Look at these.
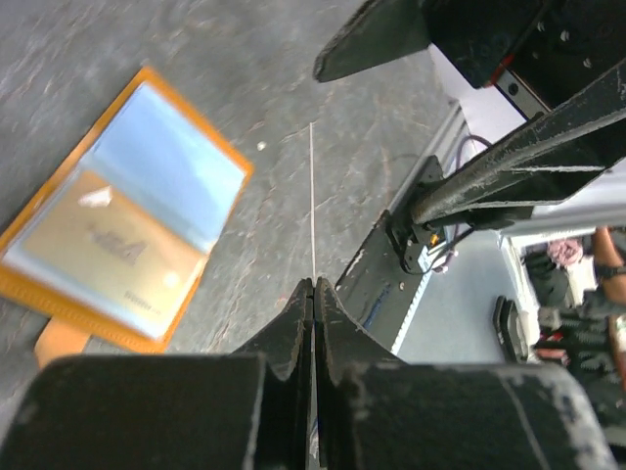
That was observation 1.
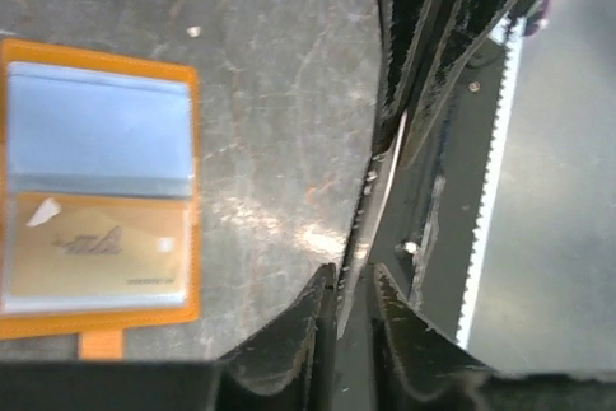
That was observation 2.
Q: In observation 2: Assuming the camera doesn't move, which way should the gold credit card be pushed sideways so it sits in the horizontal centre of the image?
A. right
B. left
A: A
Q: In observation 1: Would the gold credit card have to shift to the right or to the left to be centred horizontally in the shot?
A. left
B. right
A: B
